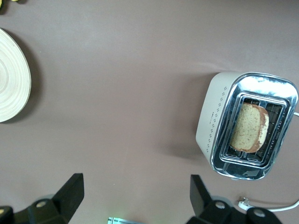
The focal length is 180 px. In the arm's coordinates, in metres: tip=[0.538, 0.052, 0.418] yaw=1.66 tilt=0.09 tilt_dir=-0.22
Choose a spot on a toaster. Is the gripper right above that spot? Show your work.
Toaster: pixel (212, 126)
Where the gripper would land: (149, 105)
Error right in the picture: about 0.159 m
Error up in the picture: about -0.032 m
Picture right, in the arm's axes = (cos(yaw), sin(yaw)) = (cos(1.66), sin(1.66)) = (-0.089, 0.996)
Picture up, in the arm's axes = (-sin(yaw), cos(yaw)) = (-0.996, -0.089)
Move = error right * picture right + error up * picture up = 0.159 * (-0.089, 0.996) + (-0.032) * (-0.996, -0.089) = (0.018, 0.161) m
New position = tip + move = (0.538, 0.052) + (0.018, 0.161) = (0.556, 0.213) m
Length of the move = sqrt(0.018^2 + 0.161^2) = 0.162 m
Lined up (within 0.02 m)? 0.162 >= 0.02, so no
